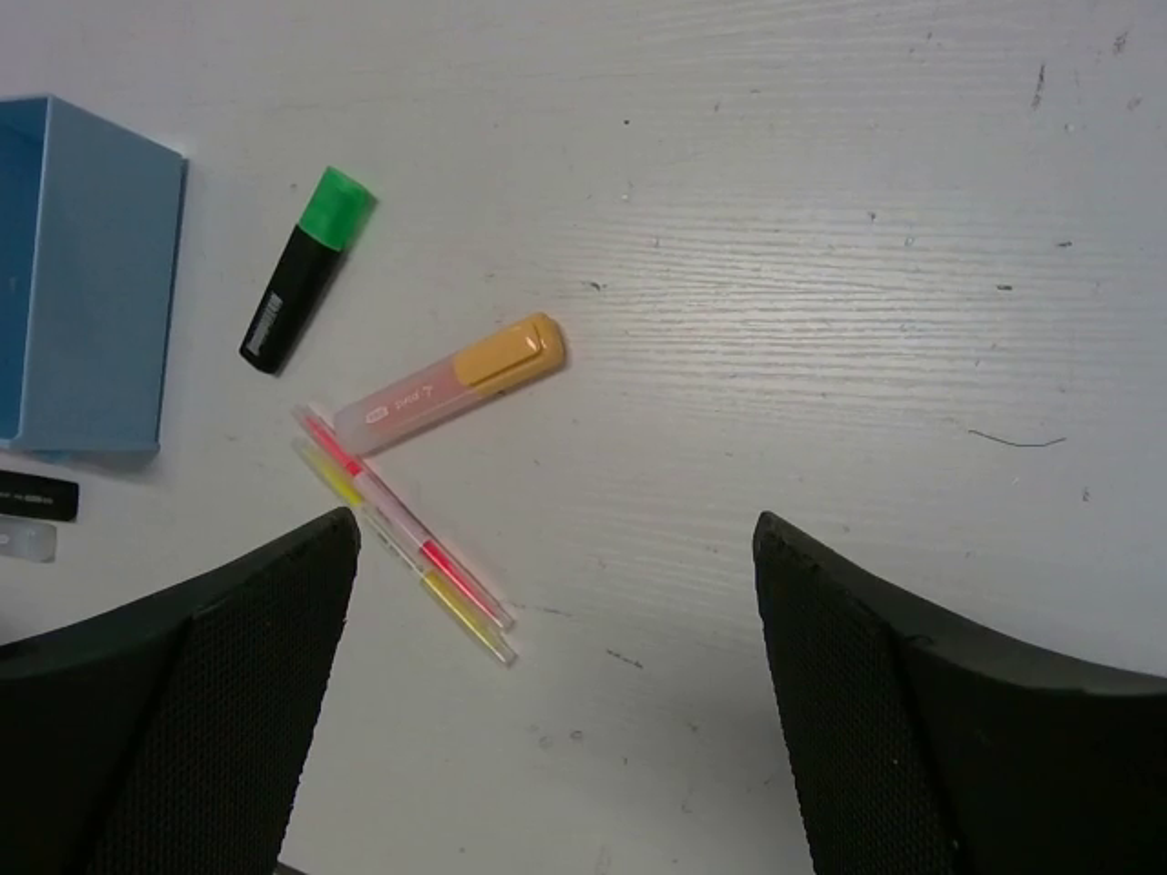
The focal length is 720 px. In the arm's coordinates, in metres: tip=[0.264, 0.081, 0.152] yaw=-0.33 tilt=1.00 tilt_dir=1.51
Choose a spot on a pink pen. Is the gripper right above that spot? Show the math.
Pink pen: pixel (398, 518)
Spot straight below the gripper: (707, 511)
Offset right in the picture: about -0.143 m
Offset up in the picture: about -0.006 m
Picture right, in the arm's axes = (cos(yaw), sin(yaw)) = (cos(-0.33), sin(-0.33)) = (0.946, -0.324)
Picture up, in the arm's axes = (-sin(yaw), cos(yaw)) = (0.324, 0.946)
Move = offset right * picture right + offset up * picture up = -0.143 * (0.946, -0.324) + (-0.006) * (0.324, 0.946) = (-0.137, 0.041) m
Target = tip + move = (0.264, 0.081) + (-0.137, 0.041) = (0.127, 0.122) m
Distance to move = sqrt((-0.137)^2 + 0.041^2) = 0.143 m
Lined up (within 0.02 m)? 0.143 >= 0.02, so no
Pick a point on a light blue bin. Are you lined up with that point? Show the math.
Light blue bin: pixel (92, 192)
Spot straight below the gripper: (707, 511)
Offset right in the picture: about -0.290 m
Offset up in the picture: about 0.151 m
Picture right, in the arm's axes = (cos(yaw), sin(yaw)) = (cos(-0.33), sin(-0.33)) = (0.946, -0.324)
Picture up, in the arm's axes = (-sin(yaw), cos(yaw)) = (0.324, 0.946)
Move = offset right * picture right + offset up * picture up = -0.290 * (0.946, -0.324) + 0.151 * (0.324, 0.946) = (-0.225, 0.237) m
Target = tip + move = (0.264, 0.081) + (-0.225, 0.237) = (0.039, 0.318) m
Distance to move = sqrt((-0.225)^2 + 0.237^2) = 0.327 m
Lined up (within 0.02 m)? 0.327 >= 0.02, so no
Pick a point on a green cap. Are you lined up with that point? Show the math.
Green cap: pixel (338, 208)
Spot straight below the gripper: (707, 511)
Offset right in the picture: about -0.170 m
Offset up in the picture: about 0.139 m
Picture right, in the arm's axes = (cos(yaw), sin(yaw)) = (cos(-0.33), sin(-0.33)) = (0.946, -0.324)
Picture up, in the arm's axes = (-sin(yaw), cos(yaw)) = (0.324, 0.946)
Move = offset right * picture right + offset up * picture up = -0.170 * (0.946, -0.324) + 0.139 * (0.324, 0.946) = (-0.116, 0.187) m
Target = tip + move = (0.264, 0.081) + (-0.116, 0.187) = (0.148, 0.268) m
Distance to move = sqrt((-0.116)^2 + 0.187^2) = 0.220 m
Lined up (within 0.02 m)? 0.220 >= 0.02, so no
